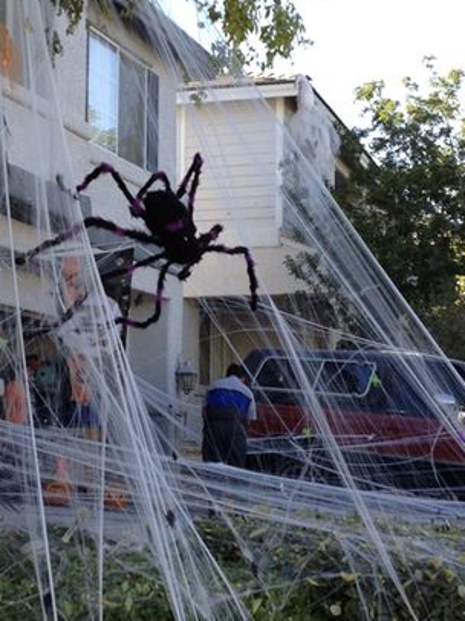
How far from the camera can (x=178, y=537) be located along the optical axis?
194 inches

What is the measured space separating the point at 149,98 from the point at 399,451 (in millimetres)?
2161

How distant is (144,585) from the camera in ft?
17.1

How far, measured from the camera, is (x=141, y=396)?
5620 millimetres

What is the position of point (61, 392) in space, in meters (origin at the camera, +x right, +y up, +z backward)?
(-0.65, -0.31, -5.25)

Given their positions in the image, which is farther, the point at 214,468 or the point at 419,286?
the point at 419,286

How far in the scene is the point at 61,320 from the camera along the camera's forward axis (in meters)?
5.17

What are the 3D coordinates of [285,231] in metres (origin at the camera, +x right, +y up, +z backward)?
(0.22, 0.33, -5.83)

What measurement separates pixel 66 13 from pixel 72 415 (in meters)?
3.27

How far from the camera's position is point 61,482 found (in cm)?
526

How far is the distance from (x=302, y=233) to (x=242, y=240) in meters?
0.25

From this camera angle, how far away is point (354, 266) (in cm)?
590

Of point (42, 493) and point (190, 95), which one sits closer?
point (42, 493)

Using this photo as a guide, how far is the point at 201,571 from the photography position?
509cm

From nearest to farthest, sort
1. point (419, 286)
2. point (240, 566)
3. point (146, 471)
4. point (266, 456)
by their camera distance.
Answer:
1. point (146, 471)
2. point (240, 566)
3. point (266, 456)
4. point (419, 286)

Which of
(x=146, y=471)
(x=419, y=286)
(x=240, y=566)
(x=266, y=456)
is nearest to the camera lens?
(x=146, y=471)

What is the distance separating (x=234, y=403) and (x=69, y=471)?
5.52ft

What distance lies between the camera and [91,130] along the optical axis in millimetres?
7746

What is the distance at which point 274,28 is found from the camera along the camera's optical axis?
7.67 metres

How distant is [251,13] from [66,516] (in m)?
3.40

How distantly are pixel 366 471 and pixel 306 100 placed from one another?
1.93 m

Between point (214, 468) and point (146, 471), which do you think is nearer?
point (146, 471)

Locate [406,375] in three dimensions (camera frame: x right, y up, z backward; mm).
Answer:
(741, -280, -6007)
